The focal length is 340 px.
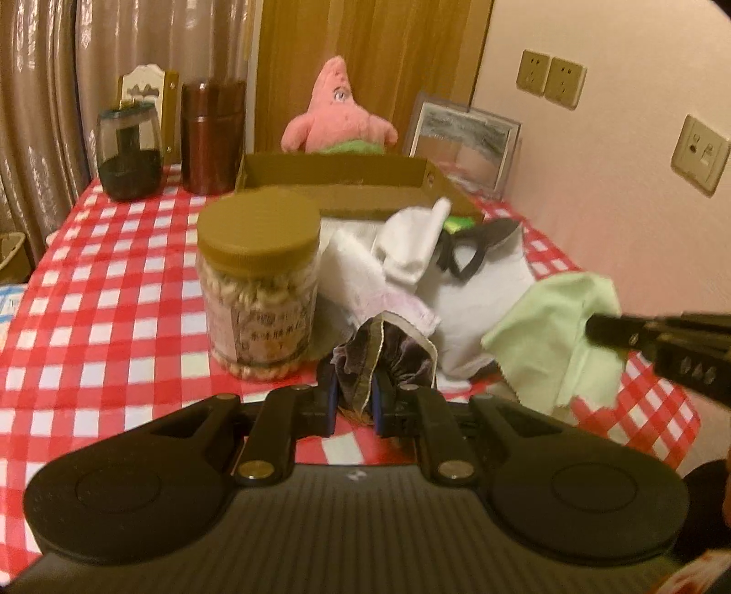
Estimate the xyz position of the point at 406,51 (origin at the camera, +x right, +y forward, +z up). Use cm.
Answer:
(10.7, 58.6, 50.1)

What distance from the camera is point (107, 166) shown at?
0.422m

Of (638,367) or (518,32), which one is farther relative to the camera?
(518,32)

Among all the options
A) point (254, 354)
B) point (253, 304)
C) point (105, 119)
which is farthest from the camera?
point (105, 119)

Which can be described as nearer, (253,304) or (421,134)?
(253,304)

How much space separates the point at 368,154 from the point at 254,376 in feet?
1.420

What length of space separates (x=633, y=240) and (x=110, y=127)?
0.833m

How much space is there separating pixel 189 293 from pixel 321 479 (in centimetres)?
34.2

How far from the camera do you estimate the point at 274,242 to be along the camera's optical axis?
0.215 meters

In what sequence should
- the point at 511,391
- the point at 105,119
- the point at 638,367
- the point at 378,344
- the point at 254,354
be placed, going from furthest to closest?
1. the point at 105,119
2. the point at 638,367
3. the point at 511,391
4. the point at 254,354
5. the point at 378,344

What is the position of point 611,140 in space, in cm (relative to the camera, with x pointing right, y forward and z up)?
(41.1, 39.4, 24.0)

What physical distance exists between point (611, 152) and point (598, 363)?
16.84 inches

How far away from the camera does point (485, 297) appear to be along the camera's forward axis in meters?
0.264

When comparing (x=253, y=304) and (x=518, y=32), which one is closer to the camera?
(x=253, y=304)

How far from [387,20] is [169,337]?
68.0cm

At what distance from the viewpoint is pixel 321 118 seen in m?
0.531

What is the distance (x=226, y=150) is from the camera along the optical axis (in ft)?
1.620

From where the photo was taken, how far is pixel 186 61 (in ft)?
3.420

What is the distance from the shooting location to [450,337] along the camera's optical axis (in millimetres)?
270

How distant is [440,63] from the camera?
0.621 m

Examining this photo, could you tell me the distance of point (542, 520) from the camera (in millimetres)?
41

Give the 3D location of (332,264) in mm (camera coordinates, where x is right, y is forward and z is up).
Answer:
(-20, 291, 22)

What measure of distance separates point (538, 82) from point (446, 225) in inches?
17.28
